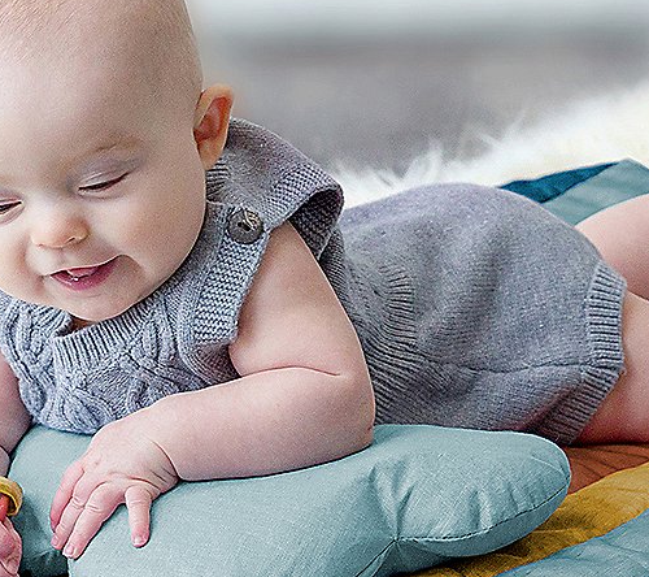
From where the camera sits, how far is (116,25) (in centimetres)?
106

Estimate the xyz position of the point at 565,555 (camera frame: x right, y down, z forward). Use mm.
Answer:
(174, 193, 1193)

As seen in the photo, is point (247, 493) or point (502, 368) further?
point (502, 368)

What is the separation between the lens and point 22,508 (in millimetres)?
1211

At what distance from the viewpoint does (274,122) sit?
2.92 metres

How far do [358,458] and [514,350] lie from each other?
26cm

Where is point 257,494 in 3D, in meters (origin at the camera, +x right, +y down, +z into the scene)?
(-0.05, 0.14, 1.12)

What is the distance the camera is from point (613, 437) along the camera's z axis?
1411 mm

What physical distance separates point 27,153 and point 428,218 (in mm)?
490

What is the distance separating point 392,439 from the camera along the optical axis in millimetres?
1198

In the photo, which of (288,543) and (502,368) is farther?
(502,368)

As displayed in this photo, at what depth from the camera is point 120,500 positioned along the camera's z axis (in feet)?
3.72

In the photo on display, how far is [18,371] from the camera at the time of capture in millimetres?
1274

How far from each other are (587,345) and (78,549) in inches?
18.6

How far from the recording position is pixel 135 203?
1.10 meters

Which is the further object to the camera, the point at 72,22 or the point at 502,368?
the point at 502,368

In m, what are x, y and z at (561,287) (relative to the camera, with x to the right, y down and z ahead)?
(0.20, 0.00, 1.39)

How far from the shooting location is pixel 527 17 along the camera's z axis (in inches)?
119

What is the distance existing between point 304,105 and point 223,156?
1690 millimetres

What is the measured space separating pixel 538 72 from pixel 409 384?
175 centimetres

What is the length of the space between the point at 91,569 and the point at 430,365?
36 cm
